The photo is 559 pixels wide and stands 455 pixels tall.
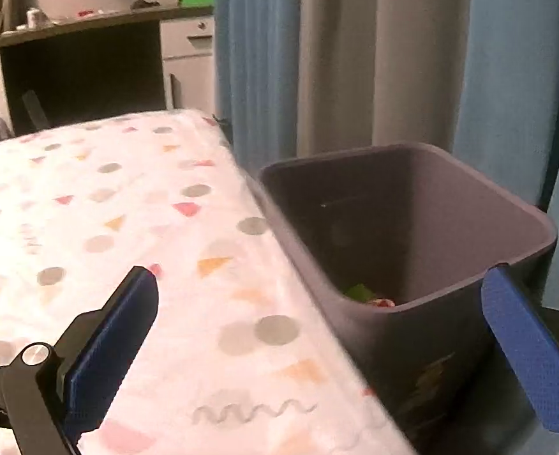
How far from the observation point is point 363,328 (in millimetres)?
246

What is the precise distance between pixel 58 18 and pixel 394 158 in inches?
75.53

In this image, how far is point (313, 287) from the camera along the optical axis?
299 mm

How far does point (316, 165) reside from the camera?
431mm

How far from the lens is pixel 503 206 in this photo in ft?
1.160

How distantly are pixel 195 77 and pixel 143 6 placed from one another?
0.673 metres

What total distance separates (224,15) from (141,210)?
0.982 meters

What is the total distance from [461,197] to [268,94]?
493mm

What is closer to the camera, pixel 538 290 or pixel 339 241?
pixel 538 290

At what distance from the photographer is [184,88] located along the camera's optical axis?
1.438 metres

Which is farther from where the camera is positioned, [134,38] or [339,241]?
[134,38]

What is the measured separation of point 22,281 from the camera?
31.2 centimetres

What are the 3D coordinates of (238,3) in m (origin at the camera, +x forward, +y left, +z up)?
(0.945, 0.123, 0.599)

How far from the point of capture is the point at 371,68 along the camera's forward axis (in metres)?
0.491

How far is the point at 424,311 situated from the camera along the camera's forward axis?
0.244m

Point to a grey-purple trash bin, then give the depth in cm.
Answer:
(422, 218), 48.8 cm

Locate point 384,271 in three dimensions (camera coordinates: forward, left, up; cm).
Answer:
(53.8, -14.5, -6.3)

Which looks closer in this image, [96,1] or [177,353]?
[177,353]
